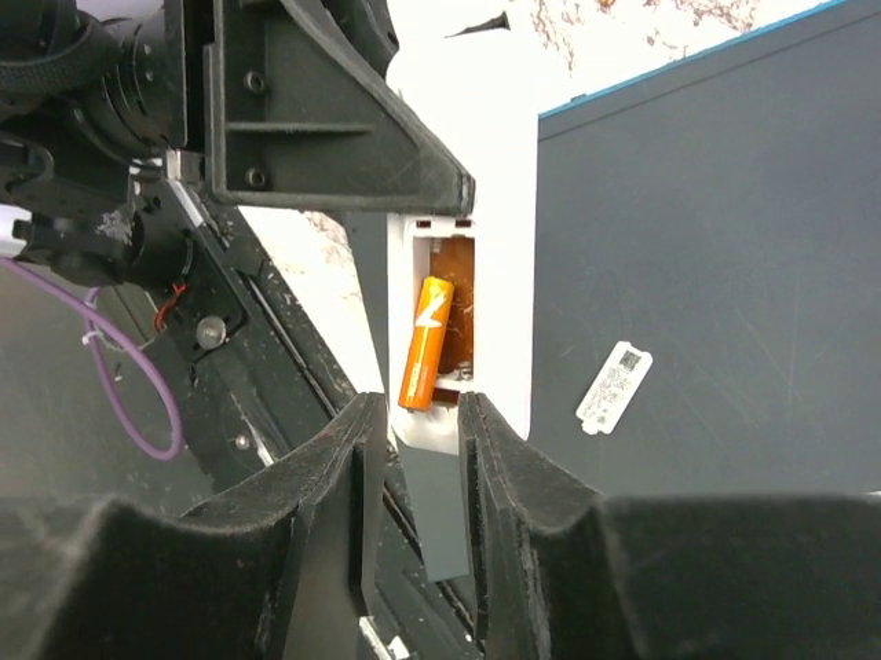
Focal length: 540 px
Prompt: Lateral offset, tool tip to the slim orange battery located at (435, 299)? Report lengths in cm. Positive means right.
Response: 0.4

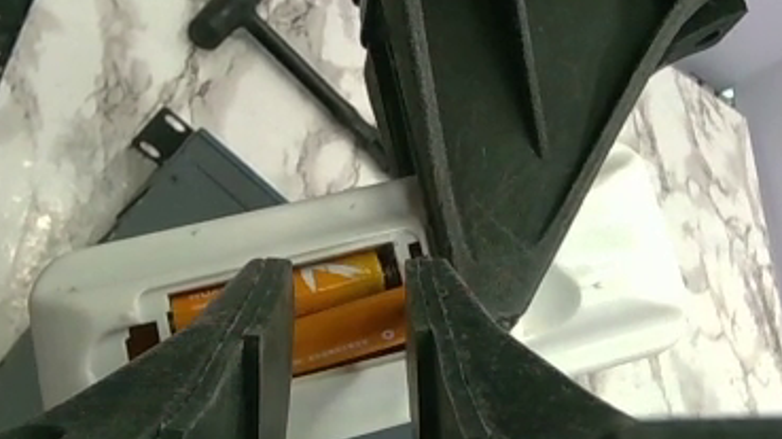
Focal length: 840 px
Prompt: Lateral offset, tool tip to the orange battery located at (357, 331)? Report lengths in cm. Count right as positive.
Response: 0.1

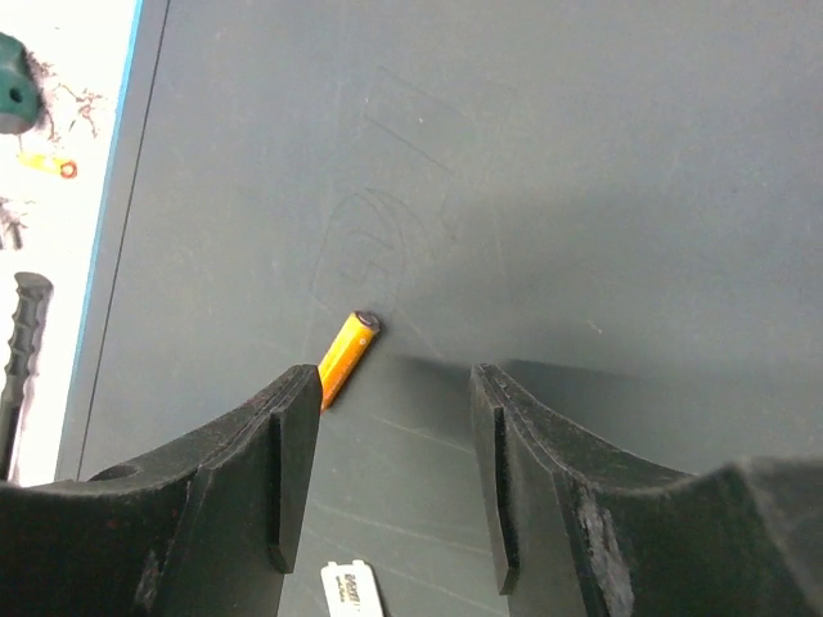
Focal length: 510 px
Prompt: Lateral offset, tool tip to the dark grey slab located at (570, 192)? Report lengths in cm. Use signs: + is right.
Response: 5.0

